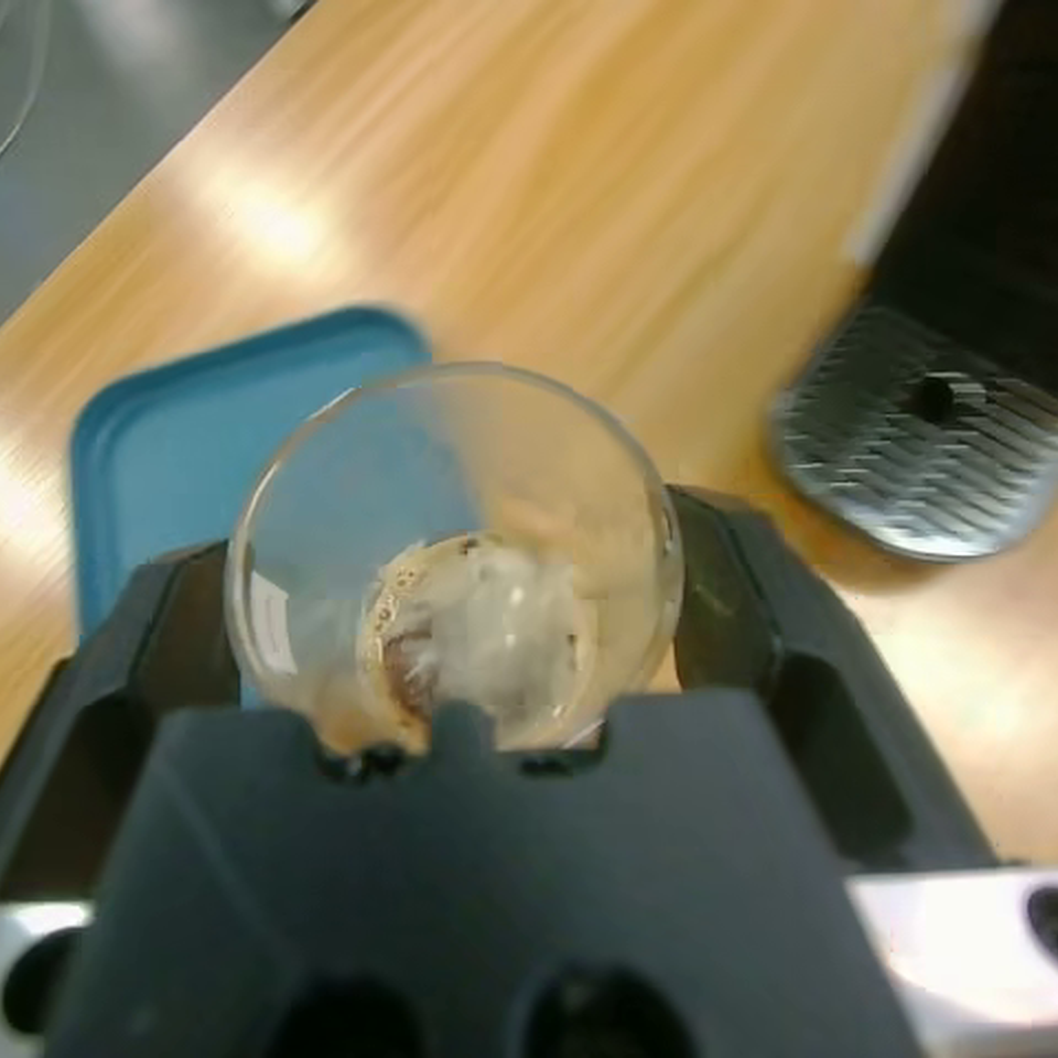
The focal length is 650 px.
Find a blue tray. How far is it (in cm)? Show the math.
Pixel: (170, 446)
Endpoints: (73, 526), (382, 311)
Span in the image = √((382 − 73)² + (526 − 311)²) = 376 px
Actual span ≈ 16.1 cm
Distance = focal length × actual span ÷ span in the image = 650 × 16.1 ÷ 376 = 27.8 cm
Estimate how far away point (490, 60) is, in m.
0.318
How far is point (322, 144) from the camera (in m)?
0.322
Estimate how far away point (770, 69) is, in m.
0.289
